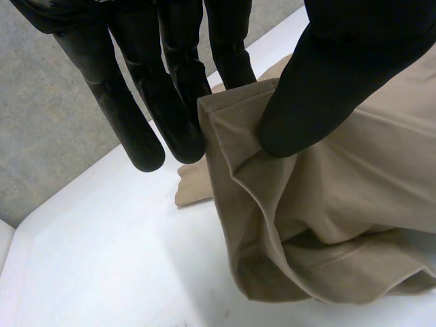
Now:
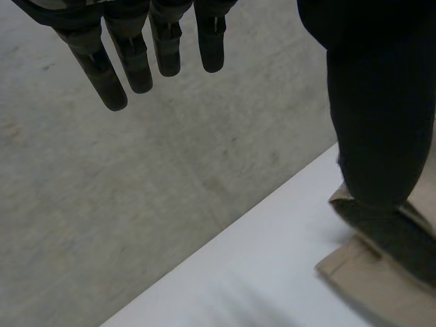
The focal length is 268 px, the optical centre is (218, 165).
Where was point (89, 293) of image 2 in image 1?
[82, 139]
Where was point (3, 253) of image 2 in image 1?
[1, 105]
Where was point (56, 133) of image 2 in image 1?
out of view
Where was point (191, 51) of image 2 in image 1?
out of view
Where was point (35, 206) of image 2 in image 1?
[18, 65]
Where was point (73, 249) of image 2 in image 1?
[62, 104]
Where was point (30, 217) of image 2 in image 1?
[17, 75]
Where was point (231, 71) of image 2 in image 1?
out of view
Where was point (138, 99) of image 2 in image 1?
out of view
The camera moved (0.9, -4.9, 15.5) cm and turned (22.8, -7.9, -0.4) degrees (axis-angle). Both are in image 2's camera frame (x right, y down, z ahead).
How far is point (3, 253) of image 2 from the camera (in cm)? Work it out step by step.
Match in image 1: (1, 105)
Lens distortion: small
Without the rotation = (1, 105) rotated by (-22.8, 7.9, 0.4) degrees = (58, 213)
Parallax in x = 58 - 3 = 55 px
Pixels from centre = 58 - 218 = -160 px
Depth = (focal length × move right - pixels from centre × move ahead) / parallax = (268 × 0.9 - (-160) × 15.5) / 55 = (241.2 - (-2480)) / 55 = 2721.2 / 55 = 49.5 cm
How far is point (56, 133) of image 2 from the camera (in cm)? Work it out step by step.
Match in image 1: out of view, so can't triangulate
Estimated depth ≈ 52.6 cm
